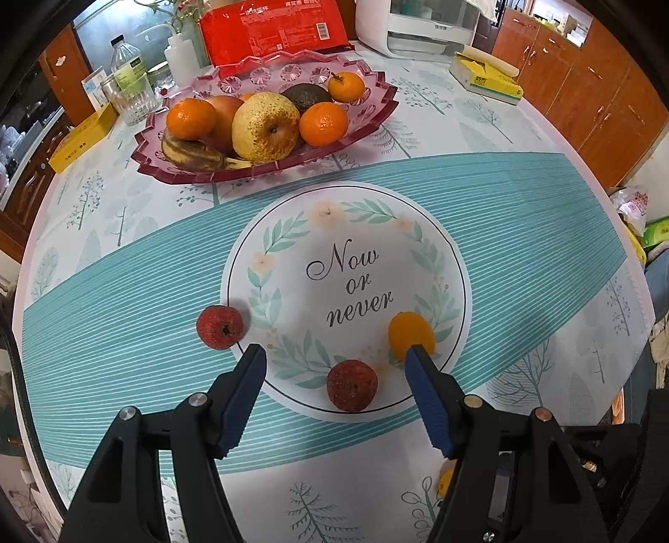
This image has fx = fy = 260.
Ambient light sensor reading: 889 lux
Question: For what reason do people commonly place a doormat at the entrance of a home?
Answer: A doormat allows people to wipe dirt and moisture from their shoes before entering.

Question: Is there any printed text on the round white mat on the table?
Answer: Yes, there is.

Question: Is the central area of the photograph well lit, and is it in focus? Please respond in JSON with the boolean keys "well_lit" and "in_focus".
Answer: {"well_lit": true, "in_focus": true}

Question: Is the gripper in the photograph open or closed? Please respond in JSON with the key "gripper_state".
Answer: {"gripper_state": "open"}

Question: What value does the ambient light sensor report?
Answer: 889 lux

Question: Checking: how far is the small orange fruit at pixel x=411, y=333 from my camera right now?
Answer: 15.7 centimetres

